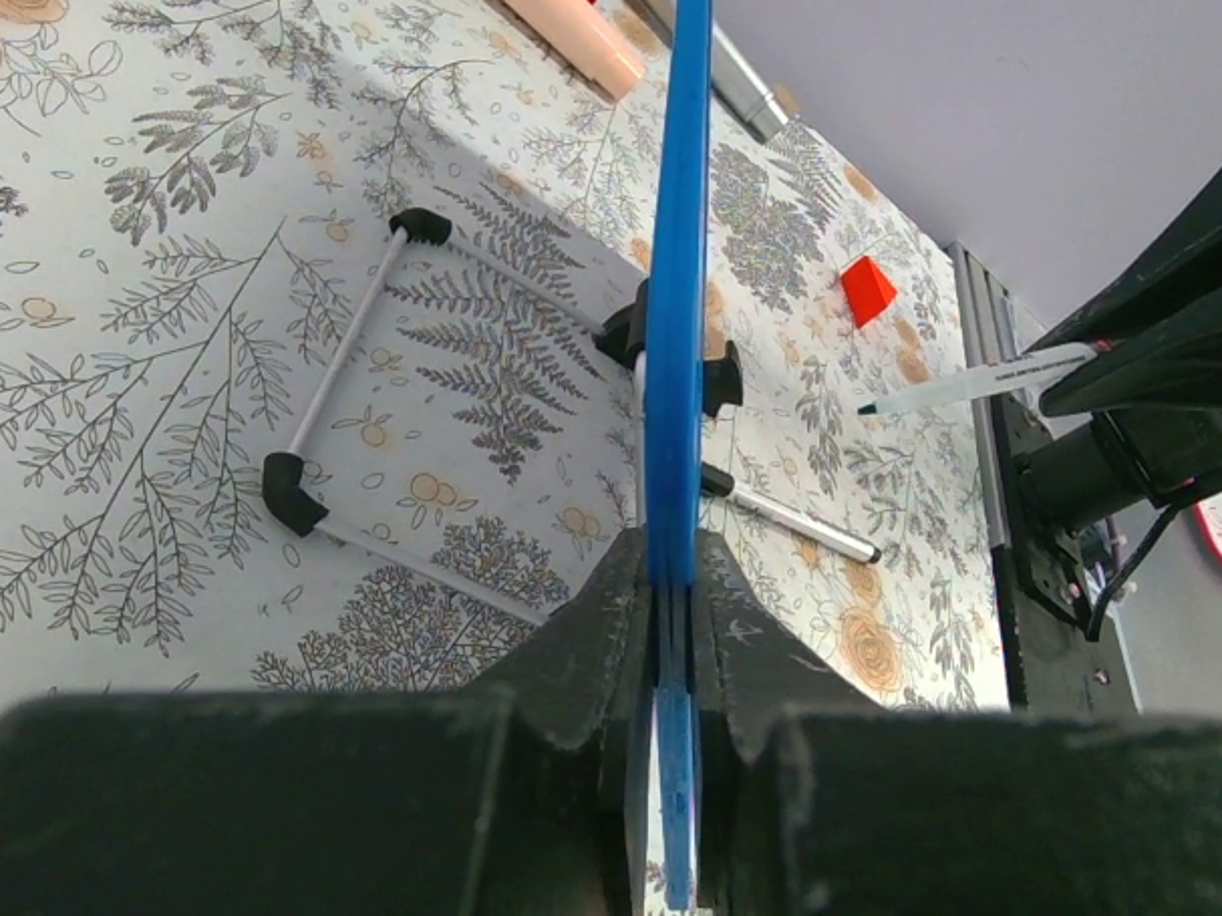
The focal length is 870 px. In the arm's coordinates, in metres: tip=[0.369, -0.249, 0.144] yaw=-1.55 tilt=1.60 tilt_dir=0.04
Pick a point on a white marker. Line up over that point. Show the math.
White marker: pixel (1043, 367)
Spot straight below the gripper: (366, 779)
Error right in the image ≈ 0.133 m
Error up in the image ≈ 0.117 m
Image right, in the arm's axes = (cos(yaw), sin(yaw)) = (cos(-1.55), sin(-1.55)) = (0.021, -1.000)
Image up, in the arm's axes = (-sin(yaw), cos(yaw)) = (1.000, 0.021)
Move = error right × image right + error up × image up = 0.133 × (0.021, -1.000) + 0.117 × (1.000, 0.021) = (0.120, -0.131) m
Target = tip + move = (0.369, -0.249) + (0.120, -0.131) = (0.489, -0.380) m
Length of the move = √(0.120² + (-0.131)²) = 0.178 m
Lined up already (within 0.02 m)? 0.178 ≥ 0.02, so no
